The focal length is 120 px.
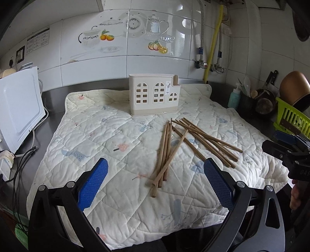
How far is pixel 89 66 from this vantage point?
43.4 centimetres

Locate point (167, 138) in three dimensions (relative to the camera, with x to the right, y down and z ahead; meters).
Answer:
(0.029, 0.034, 0.314)

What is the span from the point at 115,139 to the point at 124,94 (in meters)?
0.28

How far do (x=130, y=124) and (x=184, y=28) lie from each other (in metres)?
0.56

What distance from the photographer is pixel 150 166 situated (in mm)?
233

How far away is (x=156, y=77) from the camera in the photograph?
1.231 feet

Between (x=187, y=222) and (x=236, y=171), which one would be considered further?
(x=236, y=171)

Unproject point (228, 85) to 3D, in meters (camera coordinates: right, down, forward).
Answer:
(0.490, -0.269, 0.667)

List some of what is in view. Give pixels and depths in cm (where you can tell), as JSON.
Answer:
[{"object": "white microwave", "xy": [17, 104]}, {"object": "quilted white mat", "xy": [96, 139], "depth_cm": 29.0}]

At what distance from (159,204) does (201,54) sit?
0.67 m

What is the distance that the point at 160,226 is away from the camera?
12.9 cm

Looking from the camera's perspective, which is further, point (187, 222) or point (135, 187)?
point (135, 187)

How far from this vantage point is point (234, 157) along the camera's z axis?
24.9 cm

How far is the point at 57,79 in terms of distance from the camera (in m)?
0.40

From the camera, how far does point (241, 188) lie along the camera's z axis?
0.185 ft

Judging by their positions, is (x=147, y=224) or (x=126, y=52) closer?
(x=147, y=224)

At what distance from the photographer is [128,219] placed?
135 mm

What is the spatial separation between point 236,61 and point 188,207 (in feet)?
2.71
